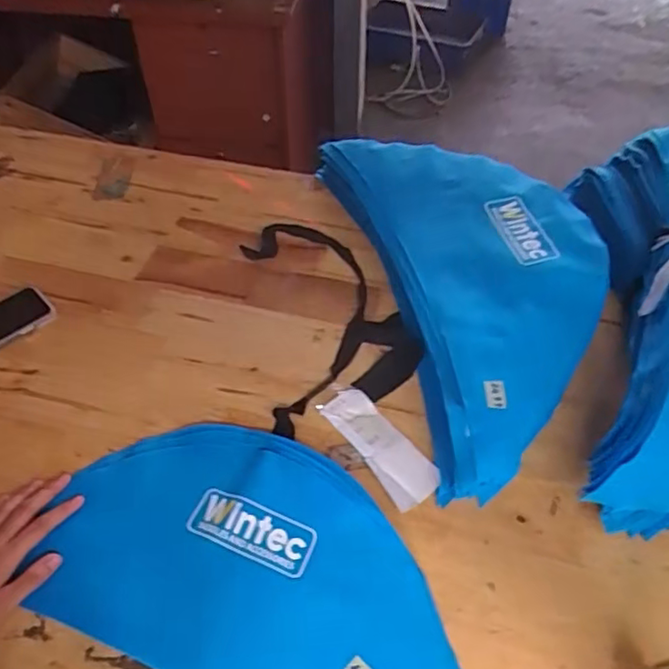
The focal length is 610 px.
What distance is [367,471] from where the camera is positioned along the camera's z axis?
2.169ft

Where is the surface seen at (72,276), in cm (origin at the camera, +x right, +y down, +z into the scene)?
(-36.7, -8.1, 85.3)

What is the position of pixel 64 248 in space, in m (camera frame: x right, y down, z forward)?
(-0.398, -0.127, 0.899)

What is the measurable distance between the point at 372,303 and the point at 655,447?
0.39 metres

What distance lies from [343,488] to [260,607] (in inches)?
5.33

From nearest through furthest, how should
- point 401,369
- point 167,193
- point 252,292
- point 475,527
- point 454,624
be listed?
point 454,624 < point 475,527 < point 401,369 < point 252,292 < point 167,193

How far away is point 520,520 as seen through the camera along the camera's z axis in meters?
0.63

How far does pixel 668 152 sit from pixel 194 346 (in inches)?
25.85

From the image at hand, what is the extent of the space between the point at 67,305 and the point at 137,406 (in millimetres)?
210

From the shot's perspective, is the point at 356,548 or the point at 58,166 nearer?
the point at 356,548

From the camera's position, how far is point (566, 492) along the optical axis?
645 millimetres

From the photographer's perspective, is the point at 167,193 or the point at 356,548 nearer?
the point at 356,548

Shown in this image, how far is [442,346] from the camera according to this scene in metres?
0.68

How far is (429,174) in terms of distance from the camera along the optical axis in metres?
0.88

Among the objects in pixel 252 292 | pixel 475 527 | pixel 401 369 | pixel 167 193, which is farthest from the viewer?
pixel 167 193

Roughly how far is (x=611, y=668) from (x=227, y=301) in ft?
1.95

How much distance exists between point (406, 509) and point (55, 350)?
0.48 meters

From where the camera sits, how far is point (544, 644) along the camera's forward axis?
551 millimetres

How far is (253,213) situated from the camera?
37.63 inches

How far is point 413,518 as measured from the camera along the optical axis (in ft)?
2.05

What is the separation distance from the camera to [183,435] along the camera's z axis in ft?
2.20

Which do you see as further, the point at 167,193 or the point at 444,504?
the point at 167,193

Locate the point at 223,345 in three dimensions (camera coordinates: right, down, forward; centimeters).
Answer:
(-14.1, 1.4, 77.3)
